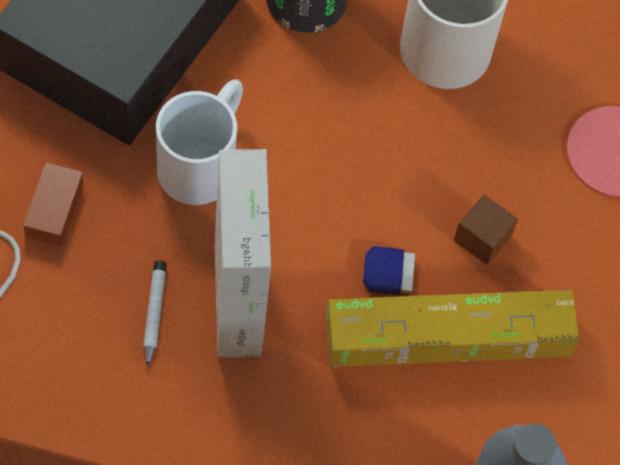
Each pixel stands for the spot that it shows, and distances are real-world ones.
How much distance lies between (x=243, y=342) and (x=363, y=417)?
0.117 meters

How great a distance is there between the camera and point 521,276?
1.669 metres

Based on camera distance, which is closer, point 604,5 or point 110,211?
point 110,211

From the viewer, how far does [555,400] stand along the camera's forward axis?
5.327ft

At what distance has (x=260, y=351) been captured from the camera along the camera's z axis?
1.612 m

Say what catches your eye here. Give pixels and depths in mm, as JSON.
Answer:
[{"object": "box", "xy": [450, 327], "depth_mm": 1604}, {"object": "pen", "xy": [154, 309], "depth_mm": 1624}]

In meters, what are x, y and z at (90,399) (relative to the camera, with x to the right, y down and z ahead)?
(-0.179, 0.136, 1.599)

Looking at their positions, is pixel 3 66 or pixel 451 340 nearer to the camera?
pixel 451 340

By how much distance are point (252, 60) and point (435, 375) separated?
1.094ft

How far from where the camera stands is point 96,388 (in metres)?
1.603

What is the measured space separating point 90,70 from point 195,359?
258mm

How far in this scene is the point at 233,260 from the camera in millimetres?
1458

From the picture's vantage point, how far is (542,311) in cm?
161.5

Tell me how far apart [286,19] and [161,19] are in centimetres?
13.1

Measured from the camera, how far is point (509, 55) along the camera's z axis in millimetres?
1760

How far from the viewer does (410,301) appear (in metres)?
1.611

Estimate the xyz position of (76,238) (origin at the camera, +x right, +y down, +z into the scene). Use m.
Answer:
(-0.198, 0.005, 1.658)

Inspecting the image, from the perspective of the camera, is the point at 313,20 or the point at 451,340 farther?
the point at 313,20
